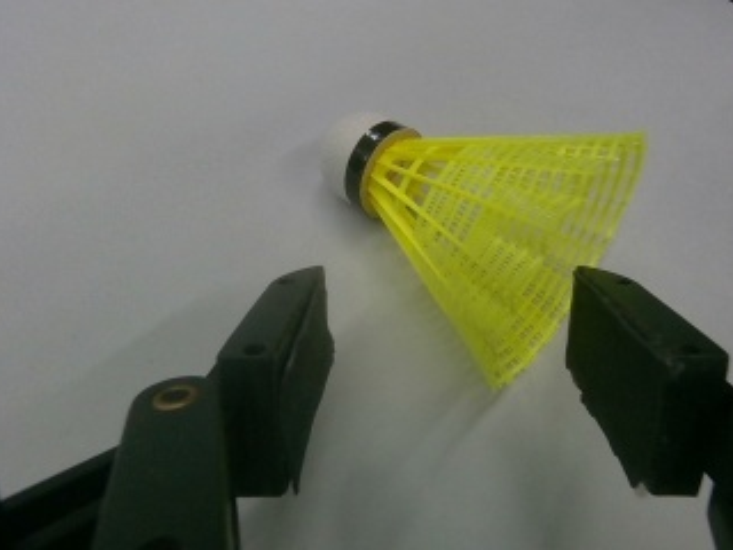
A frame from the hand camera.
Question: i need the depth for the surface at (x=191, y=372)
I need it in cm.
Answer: 11.8 cm

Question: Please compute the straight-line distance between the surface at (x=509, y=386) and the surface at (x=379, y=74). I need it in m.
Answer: 0.125 m

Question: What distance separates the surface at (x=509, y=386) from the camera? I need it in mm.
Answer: 129 mm

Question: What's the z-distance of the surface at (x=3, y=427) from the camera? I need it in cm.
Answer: 10.6 cm

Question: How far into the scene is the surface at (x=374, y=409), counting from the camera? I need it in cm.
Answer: 12.0 cm

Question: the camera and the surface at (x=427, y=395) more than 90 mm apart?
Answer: yes

